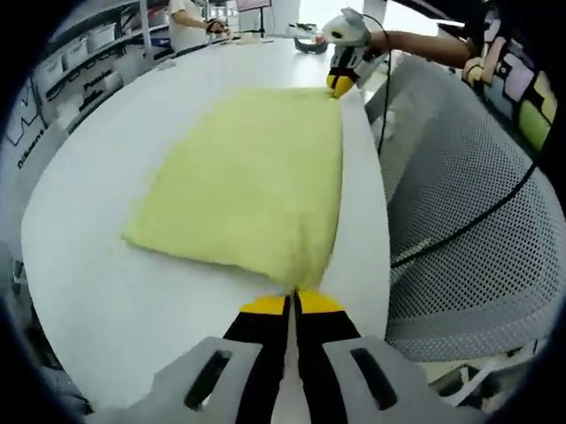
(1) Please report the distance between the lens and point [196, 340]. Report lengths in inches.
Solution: I'd estimate 4.1 in.
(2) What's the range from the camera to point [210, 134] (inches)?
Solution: Approximately 8.9 in.
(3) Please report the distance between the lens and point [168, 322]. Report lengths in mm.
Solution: Point [168, 322] sits about 109 mm away.
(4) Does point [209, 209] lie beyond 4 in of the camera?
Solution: Yes.
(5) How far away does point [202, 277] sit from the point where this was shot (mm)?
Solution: It's about 132 mm away.
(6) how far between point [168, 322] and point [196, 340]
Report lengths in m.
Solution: It's about 0.028 m.
